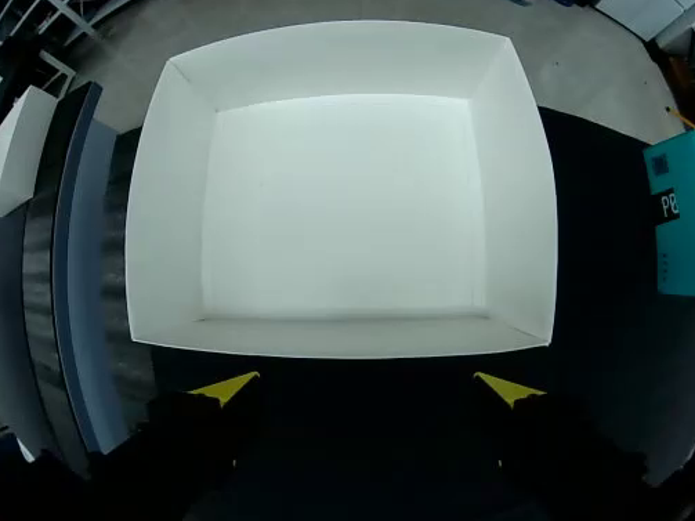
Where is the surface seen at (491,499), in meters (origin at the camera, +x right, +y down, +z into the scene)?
(0.231, 0.399, 0.318)

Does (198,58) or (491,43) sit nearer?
(491,43)

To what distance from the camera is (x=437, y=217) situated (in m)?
0.342

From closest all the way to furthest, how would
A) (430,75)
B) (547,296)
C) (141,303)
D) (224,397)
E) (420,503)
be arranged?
(224,397)
(547,296)
(141,303)
(430,75)
(420,503)

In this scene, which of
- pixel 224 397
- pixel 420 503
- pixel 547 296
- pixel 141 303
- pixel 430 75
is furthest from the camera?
pixel 420 503

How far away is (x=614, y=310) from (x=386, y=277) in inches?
15.24

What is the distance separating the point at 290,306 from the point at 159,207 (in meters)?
0.195

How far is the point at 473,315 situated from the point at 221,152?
39.9cm

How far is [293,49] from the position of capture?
0.843 ft

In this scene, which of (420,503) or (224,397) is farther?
(420,503)

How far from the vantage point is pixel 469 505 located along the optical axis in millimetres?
321

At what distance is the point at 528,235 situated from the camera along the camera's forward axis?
237 mm

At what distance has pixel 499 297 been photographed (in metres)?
0.301

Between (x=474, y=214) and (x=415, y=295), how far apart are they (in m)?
0.126

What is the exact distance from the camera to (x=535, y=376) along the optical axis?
32.6cm

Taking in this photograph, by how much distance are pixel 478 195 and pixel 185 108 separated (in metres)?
0.388

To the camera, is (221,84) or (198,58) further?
(221,84)

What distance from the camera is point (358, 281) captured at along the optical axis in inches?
13.63

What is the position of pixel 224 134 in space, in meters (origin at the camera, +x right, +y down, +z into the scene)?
(-0.177, -0.178, 0.363)

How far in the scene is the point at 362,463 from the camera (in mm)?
337

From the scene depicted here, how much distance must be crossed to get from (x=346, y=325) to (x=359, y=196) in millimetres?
153

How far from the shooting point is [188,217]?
32.6 cm

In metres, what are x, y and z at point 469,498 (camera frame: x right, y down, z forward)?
(0.187, 0.382, 0.322)
